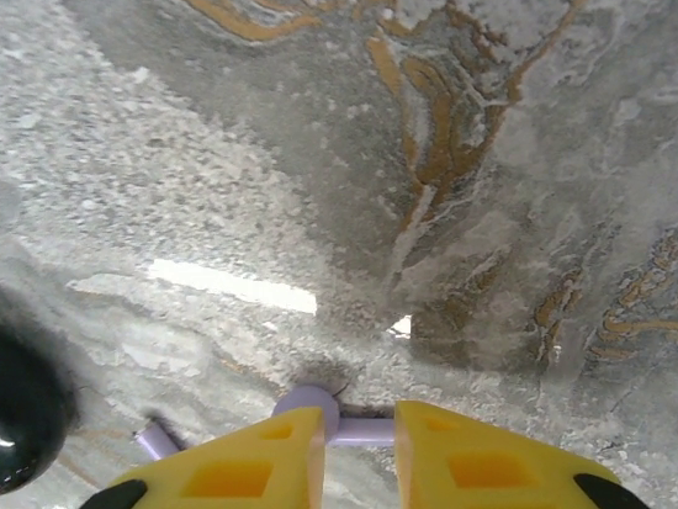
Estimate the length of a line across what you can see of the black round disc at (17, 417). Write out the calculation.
True span ≈ 4.2 cm
Opposite edges: (17, 329), (17, 488)
Span in pixels = 488 − 329 = 159 px
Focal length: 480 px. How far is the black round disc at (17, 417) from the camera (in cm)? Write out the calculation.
Depth = focal length × true span / span in pixels = 480 × 4.2 / 159 = 12.7 cm
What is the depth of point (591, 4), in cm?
7.2
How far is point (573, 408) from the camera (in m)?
0.101
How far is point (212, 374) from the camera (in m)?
0.119
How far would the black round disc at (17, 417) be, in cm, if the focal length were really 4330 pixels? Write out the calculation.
Depth = focal length × true span / span in pixels = 4330 × 4.2 / 159 = 114.4 cm
